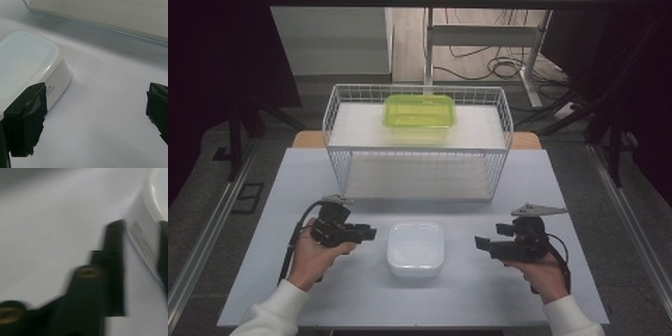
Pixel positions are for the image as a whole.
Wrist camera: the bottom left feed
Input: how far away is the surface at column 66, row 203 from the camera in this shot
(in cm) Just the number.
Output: 20.0
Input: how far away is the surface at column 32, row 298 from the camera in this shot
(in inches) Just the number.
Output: 6.7
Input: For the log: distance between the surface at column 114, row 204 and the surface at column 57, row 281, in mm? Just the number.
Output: 89
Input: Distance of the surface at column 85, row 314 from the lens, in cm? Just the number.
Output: 5.6
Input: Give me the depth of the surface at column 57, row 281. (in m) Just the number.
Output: 0.177
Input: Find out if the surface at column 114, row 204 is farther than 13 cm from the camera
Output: Yes
